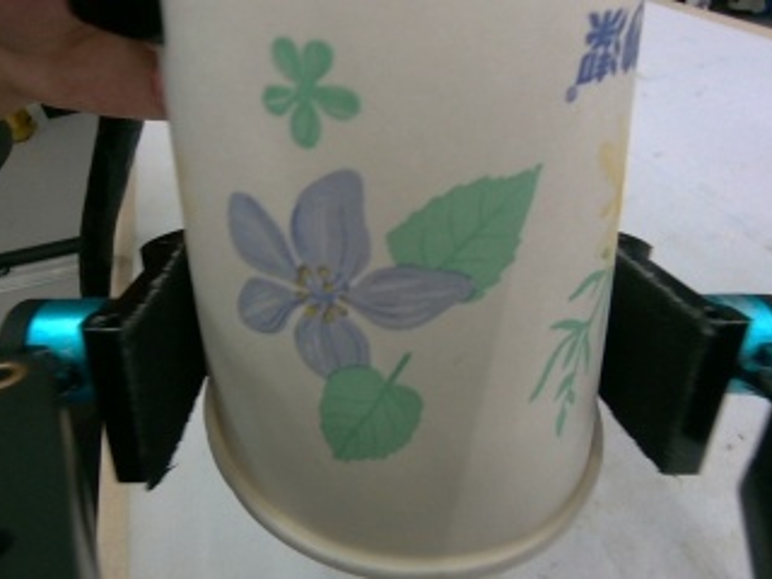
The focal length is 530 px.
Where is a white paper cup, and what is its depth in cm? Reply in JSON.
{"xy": [401, 126], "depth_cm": 5.7}
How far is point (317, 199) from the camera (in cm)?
6.2
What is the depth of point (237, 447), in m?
0.088
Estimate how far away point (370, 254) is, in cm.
6.4
